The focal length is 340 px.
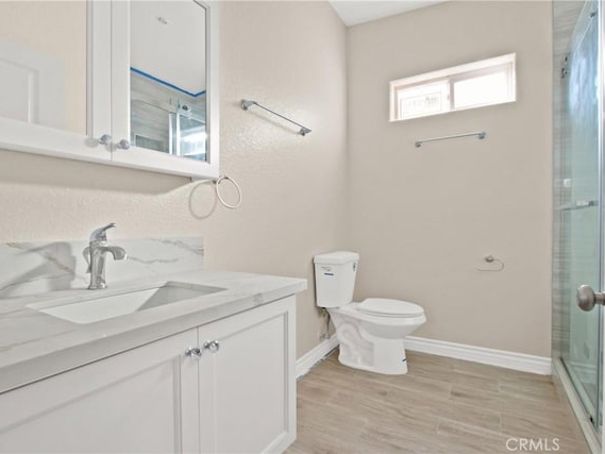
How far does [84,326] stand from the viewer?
2.36ft

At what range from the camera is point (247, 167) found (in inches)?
72.0

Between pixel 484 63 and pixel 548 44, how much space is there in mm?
388

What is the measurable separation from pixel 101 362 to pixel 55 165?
0.72 meters

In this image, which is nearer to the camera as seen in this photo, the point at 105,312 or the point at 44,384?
the point at 44,384

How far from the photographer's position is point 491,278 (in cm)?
240

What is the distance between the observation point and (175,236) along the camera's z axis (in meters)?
1.45

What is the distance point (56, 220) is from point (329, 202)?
6.12 feet

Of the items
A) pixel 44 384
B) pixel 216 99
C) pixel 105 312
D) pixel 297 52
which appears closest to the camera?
pixel 44 384

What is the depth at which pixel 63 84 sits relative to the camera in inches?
40.9

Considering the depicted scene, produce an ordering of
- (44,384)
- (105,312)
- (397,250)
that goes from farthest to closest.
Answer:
(397,250)
(105,312)
(44,384)

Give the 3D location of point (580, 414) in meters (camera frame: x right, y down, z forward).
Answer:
(1.33, 0.90, 1.57)

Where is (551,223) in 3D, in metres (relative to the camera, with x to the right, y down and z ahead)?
(1.68, -0.02, 2.22)

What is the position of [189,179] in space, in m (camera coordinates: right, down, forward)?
(-0.51, -0.22, 1.53)

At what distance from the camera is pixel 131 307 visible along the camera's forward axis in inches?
46.6

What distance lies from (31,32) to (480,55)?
8.68 feet

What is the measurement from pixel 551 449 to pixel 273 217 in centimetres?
176

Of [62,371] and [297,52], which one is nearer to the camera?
[62,371]

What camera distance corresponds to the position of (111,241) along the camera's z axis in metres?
1.22

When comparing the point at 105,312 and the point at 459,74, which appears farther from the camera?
the point at 459,74

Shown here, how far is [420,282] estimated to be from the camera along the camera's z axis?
2647mm

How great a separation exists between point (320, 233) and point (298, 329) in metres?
0.72

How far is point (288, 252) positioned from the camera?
7.13 ft
